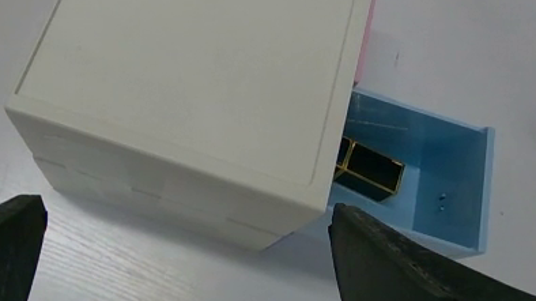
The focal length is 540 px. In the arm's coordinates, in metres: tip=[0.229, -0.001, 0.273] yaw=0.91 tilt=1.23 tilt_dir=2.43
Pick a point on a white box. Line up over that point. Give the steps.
White box: at (206, 12)
Spot straight below the gripper: (150, 294)
Gap right in the picture ≈ 0.019 m
Gap up in the picture ≈ 0.135 m
Picture right, in the arm's axes = (cos(yaw), sin(yaw)) = (cos(0.91), sin(0.91)) = (0.614, 0.790)
Picture up, in the arm's axes = (-sin(yaw), cos(yaw)) = (-0.790, 0.614)
Move = gap right × picture right + gap up × picture up = 0.019 × (0.614, 0.790) + 0.135 × (-0.790, 0.614) = (-0.095, 0.098) m
Target = tip + move = (0.229, -0.001) + (-0.095, 0.098) = (0.134, 0.097) m
Length of the move = √((-0.095)² + 0.098²) = 0.136 m
Lined up already (within 0.02 m)? 0.136 ≥ 0.02, so no
